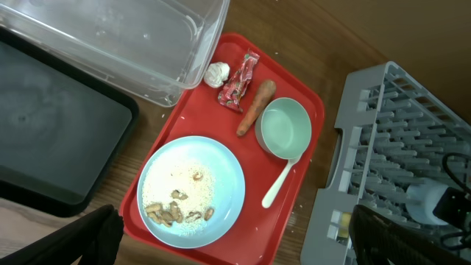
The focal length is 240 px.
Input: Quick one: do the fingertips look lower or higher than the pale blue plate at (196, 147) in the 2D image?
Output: Lower.
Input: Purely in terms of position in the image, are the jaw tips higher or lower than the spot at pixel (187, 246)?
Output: Higher.
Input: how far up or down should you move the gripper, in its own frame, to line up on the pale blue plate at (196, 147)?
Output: Down 13.4 cm.
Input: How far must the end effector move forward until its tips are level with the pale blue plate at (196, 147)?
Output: Around 29.2 cm.
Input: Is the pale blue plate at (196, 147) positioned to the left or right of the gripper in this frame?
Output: Left.
